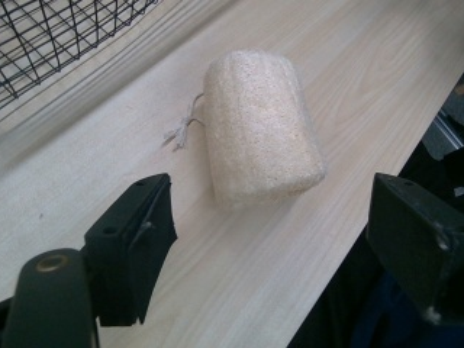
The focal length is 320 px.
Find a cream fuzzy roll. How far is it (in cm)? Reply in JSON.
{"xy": [264, 155], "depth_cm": 15.3}
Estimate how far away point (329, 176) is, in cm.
23.7
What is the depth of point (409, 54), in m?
0.30
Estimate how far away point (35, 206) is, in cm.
16.4
